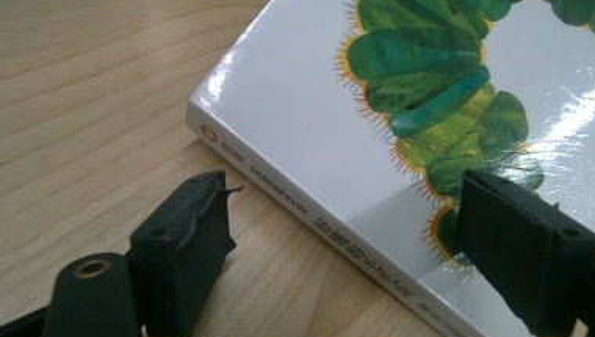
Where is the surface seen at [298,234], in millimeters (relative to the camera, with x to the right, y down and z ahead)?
(0, 23, 120)

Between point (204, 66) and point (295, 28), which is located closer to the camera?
point (295, 28)

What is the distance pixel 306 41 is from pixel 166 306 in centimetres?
7.9

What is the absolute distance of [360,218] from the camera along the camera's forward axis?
95 millimetres

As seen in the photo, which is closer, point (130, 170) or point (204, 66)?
point (130, 170)

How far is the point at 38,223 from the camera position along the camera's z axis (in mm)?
99

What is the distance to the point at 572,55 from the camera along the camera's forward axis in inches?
4.75

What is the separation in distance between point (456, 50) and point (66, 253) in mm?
134

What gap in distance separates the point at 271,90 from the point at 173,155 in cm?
4.7

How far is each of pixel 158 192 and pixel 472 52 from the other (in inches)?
4.49

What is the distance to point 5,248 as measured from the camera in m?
0.094

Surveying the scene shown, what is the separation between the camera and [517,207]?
7.0cm

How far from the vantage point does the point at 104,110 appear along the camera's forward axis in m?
0.123

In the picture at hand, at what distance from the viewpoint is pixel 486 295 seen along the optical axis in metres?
0.092

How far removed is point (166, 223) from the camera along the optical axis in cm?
6.6

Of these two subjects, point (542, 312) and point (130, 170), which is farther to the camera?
point (130, 170)

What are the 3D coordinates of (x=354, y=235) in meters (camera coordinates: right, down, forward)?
(0.018, 0.021, 0.106)
